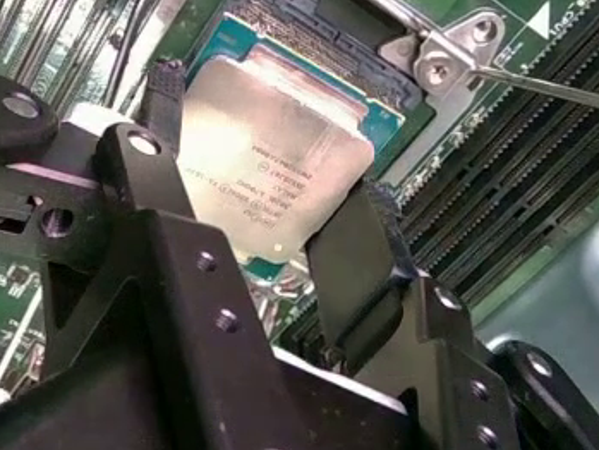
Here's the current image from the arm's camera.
Which one is deeper in the image, point <486, 297> or the cpu near <278, 150>?

point <486, 297>

How far back from the lens is the socket near <321, 26>? [centimeters]

about 15.5 cm

From where this photo was taken, how far away is point <519, 191>? [centimeters]

about 18.4 cm

distance from the cpu near <278, 150> to the socket near <321, 26>? [centimeters]

about 3.2 cm

I'd like to know the distance between point <232, 437> and point <450, 330>. [centimeters]

about 6.2 cm

Depth ordering question: point <347, 205> in front of point <232, 437> relative to the camera? Reply YES or NO.

NO

